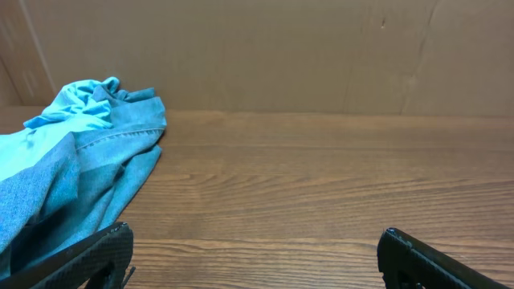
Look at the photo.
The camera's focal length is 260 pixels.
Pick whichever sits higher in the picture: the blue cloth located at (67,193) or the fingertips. The blue cloth located at (67,193).
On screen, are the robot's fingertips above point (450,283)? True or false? True.
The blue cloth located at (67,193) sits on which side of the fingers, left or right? left
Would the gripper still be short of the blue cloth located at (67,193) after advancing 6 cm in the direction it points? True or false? True.
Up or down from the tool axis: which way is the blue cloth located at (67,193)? Down.
